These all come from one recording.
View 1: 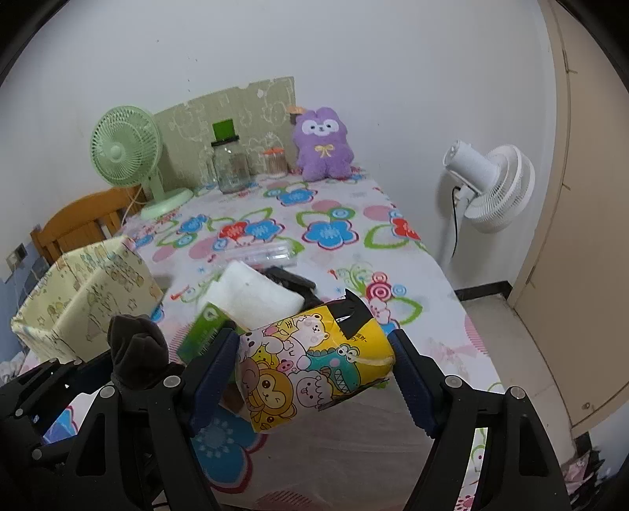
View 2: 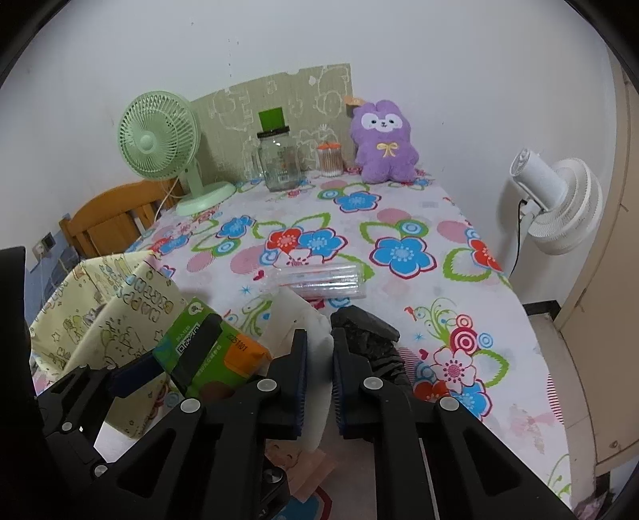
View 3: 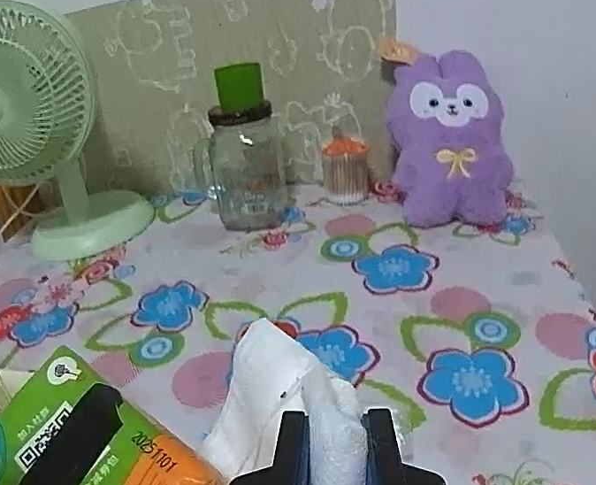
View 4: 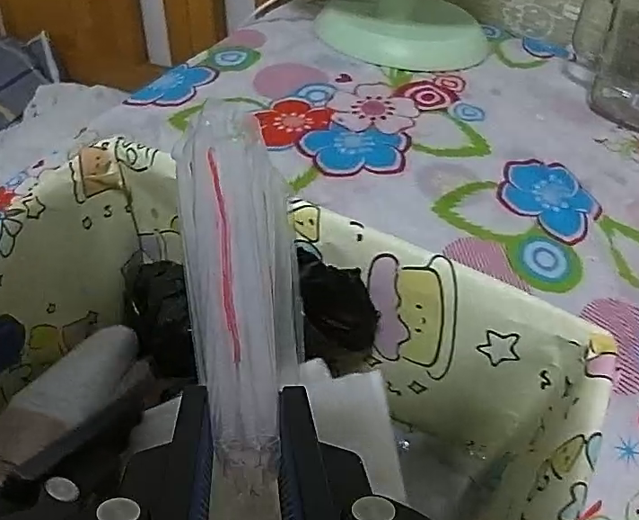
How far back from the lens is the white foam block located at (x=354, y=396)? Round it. Roughly 15 cm.
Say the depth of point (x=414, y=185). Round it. Roughly 35 cm.
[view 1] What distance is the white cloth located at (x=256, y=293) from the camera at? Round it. Roughly 19 cm.
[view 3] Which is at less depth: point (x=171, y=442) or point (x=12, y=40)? Point (x=171, y=442).
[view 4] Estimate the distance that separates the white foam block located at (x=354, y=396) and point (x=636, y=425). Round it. Roughly 18 cm.
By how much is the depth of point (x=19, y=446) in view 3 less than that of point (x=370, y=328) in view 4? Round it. 4 cm.
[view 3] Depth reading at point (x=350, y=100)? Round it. Roughly 70 cm.
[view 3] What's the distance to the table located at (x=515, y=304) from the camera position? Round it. Roughly 45 cm.
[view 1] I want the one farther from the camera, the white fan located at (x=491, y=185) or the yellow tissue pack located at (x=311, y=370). The white fan.
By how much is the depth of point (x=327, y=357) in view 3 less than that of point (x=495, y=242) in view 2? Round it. 27 cm.
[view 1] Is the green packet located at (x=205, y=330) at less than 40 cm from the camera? Yes.
